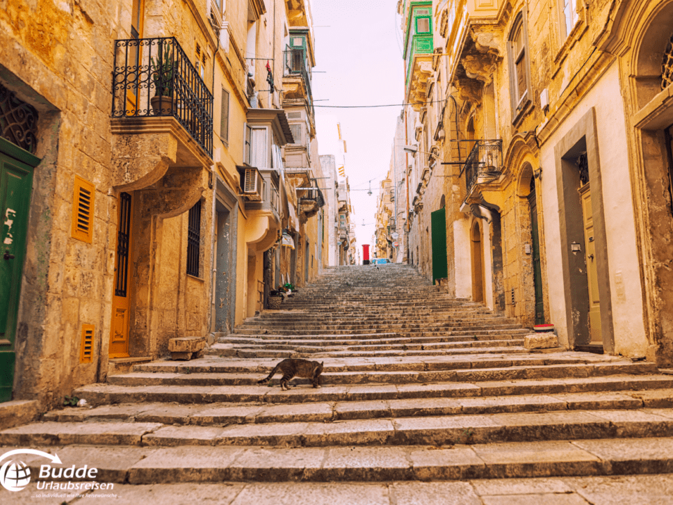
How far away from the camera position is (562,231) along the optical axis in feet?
29.1

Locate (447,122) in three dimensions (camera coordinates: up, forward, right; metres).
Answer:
(5.07, 18.78, 4.34)

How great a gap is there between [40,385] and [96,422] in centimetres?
77

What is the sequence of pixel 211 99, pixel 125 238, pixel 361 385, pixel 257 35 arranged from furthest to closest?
pixel 257 35, pixel 211 99, pixel 125 238, pixel 361 385

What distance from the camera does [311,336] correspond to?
1122 cm

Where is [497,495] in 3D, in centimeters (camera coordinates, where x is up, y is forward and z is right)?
(-176, 347, 117)

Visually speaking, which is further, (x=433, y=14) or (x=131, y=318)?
(x=433, y=14)

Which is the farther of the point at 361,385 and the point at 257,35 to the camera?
the point at 257,35

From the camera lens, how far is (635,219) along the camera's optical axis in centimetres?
638

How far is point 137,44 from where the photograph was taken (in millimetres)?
7340

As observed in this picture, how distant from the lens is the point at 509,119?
481 inches

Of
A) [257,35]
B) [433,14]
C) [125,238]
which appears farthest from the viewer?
[433,14]

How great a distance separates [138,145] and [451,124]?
46.0 ft

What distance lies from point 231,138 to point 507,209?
7.22m

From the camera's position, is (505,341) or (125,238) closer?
(125,238)

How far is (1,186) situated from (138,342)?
355 centimetres

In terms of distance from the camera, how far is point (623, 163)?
664cm

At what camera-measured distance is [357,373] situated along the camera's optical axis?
6774 millimetres

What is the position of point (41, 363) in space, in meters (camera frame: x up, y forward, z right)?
(-1.21, 5.27, -3.21)

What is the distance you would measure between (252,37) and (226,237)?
22.6ft

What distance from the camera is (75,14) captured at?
19.6 ft

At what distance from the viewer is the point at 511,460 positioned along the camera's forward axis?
155 inches

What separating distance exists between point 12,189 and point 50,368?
2.00 m
